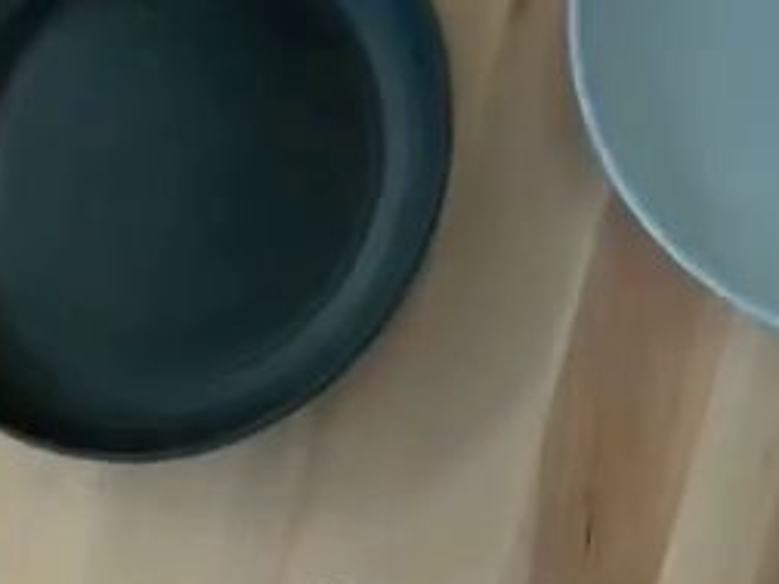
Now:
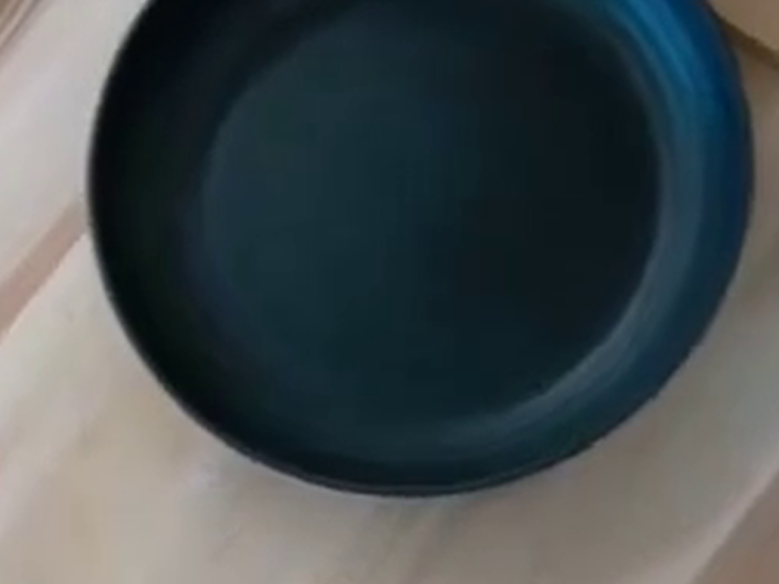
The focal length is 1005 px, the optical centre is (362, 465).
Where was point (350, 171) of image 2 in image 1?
[100, 170]
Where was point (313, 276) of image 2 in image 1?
[105, 278]
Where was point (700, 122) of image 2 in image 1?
out of view
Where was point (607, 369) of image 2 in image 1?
[387, 246]
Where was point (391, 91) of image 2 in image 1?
[105, 82]
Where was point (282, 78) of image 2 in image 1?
[9, 114]
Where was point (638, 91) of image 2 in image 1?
out of view
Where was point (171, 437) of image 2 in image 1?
[46, 474]
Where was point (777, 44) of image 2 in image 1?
out of view
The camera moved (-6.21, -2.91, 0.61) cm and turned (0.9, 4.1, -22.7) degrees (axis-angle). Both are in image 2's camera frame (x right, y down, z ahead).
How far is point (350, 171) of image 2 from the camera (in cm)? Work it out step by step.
In image 1: (100, 170)
Lens distortion: small
With the camera's turn undone = (100, 170) rotated by (-0.9, -4.1, 22.7) degrees = (159, 89)
Disparity in x = 159 - 350 = -191 px
Pixels from centre = 159 - 362 = -203 px
Depth = (focal length * move right - pixels from centre * move ahead) / disparity = (1005 * (-6.21) - (-203) * 0.61) / (-191) = (-6241.05 - (-123.83)) / (-191) = -6117.22 / (-191) = 32.0 cm
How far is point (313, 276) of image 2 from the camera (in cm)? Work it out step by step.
In image 1: (105, 278)
Lens distortion: small
With the camera's turn undone = (105, 278) rotated by (-0.9, -4.1, 22.7) degrees = (121, 191)
Disparity in x = 121 - 313 = -192 px
Pixels from centre = 121 - 362 = -241 px
Depth = (focal length * move right - pixels from centre * move ahead) / disparity = (1005 * (-6.21) - (-241) * 0.61) / (-192) = (-6241.05 - (-147.01)) / (-192) = -6094.04 / (-192) = 31.7 cm
